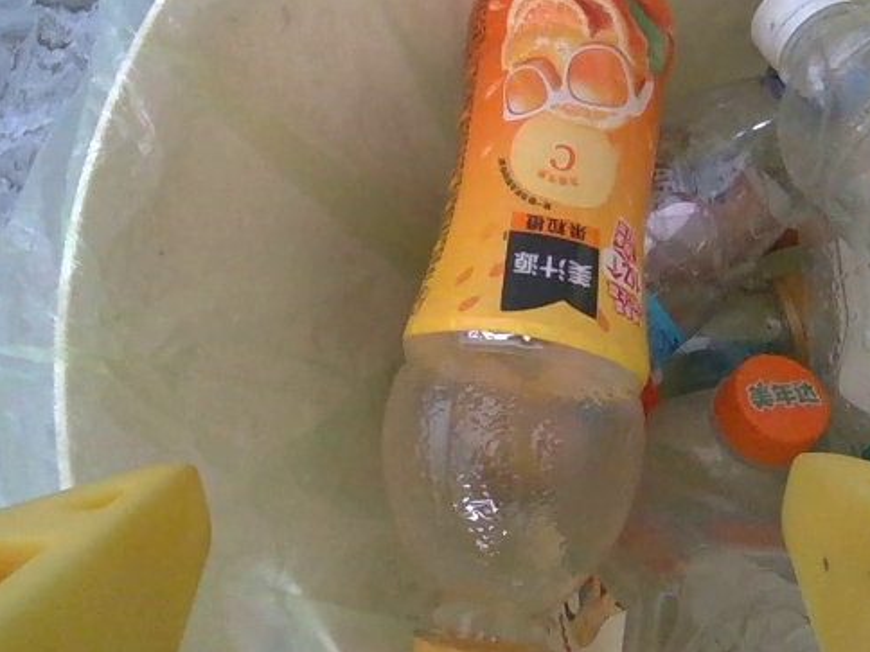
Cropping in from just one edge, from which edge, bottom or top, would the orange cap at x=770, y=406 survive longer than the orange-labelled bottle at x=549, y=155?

Top.

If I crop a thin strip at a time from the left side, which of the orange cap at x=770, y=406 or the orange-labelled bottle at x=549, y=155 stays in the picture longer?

The orange cap.

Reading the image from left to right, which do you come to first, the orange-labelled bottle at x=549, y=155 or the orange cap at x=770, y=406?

The orange-labelled bottle.

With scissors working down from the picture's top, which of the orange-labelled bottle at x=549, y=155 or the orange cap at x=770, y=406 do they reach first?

The orange-labelled bottle.

